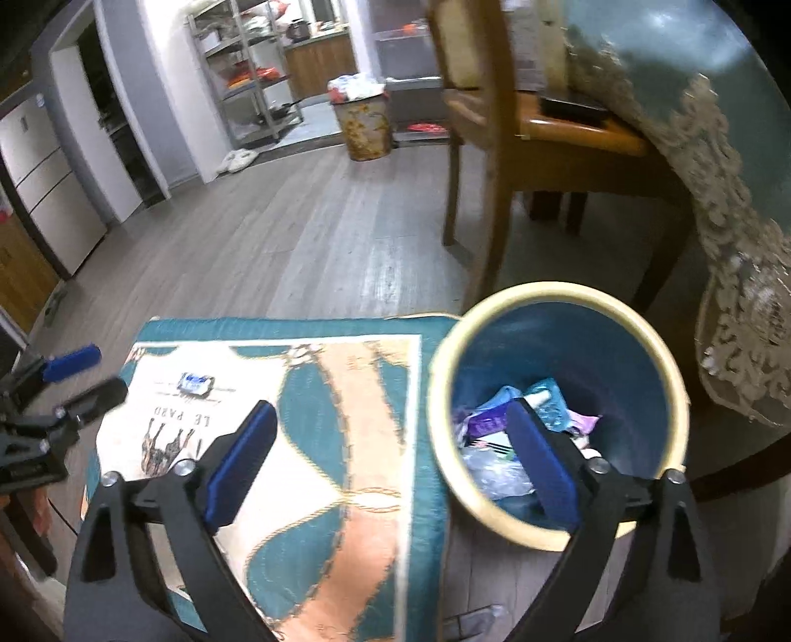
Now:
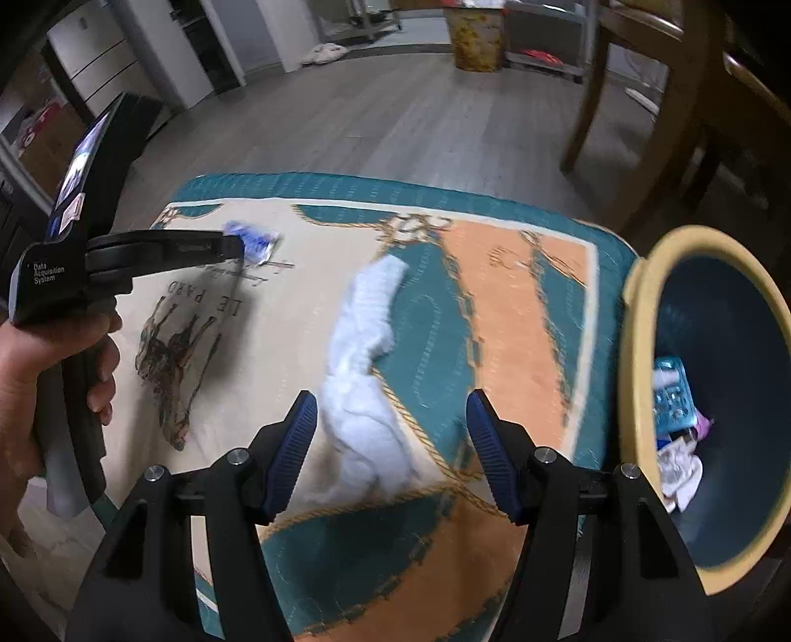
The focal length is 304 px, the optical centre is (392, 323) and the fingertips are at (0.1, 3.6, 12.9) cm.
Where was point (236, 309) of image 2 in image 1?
[206, 422]
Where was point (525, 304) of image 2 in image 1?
[371, 390]
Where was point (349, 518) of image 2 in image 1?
[294, 530]
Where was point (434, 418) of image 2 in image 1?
[327, 464]
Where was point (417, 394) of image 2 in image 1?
[316, 453]
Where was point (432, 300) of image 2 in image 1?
[316, 399]
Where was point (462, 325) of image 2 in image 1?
[335, 410]
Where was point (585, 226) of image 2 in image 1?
[416, 320]
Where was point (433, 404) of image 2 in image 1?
[325, 457]
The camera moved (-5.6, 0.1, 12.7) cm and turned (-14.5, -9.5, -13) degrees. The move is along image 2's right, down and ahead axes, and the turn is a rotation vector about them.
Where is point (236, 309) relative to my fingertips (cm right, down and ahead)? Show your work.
Match in image 1: (206, 422)
Lens distortion: too large to triangulate
Estimated depth: about 20.6 cm
Right of the camera: about -11.7 cm
Down from the camera: about -1.0 cm
Offset = (right, down, depth) - fingertips = (-11.7, -1.0, 20.6) - (0.1, 3.6, 12.9) = (-11.8, -4.6, 7.7) cm
Would closing now pinch that exact spot? no
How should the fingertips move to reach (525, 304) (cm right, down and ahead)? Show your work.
Match in image 1: (371, 390)
Lens distortion: too large to triangulate
Estimated depth: about 16.3 cm
Right of the camera: about 7.6 cm
Down from the camera: about -1.1 cm
Offset = (right, down, depth) - fingertips = (7.6, -1.1, 16.3) - (0.1, 3.6, 12.9) = (7.5, -4.7, 3.4) cm
Would closing now pinch that exact spot? no
